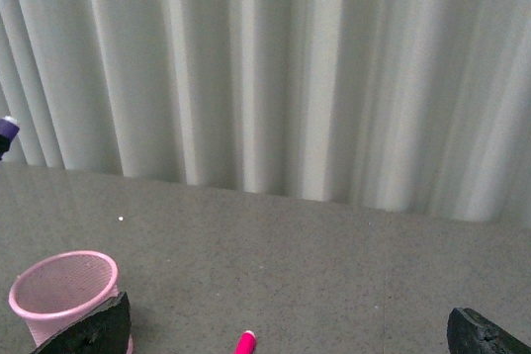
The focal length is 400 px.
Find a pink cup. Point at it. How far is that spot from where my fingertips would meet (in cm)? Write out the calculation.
Where the fingertips would meet: at (289, 314), depth ≈ 10.0 cm
Pink cup: at (67, 285), depth ≈ 38.8 cm
Forward = object depth − fingertip depth = 38.8 − 10.0 = 28.8 cm
Right of the fingertips ≈ -19.6 cm
Down from the fingertips ≈ 3.6 cm
Distance = √(forward² + right² + down²) = √(28.8² + (-19.6)² + 3.6²) = 35.0 cm
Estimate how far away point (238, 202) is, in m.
0.675
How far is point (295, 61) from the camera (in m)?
0.604
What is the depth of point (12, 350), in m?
0.399
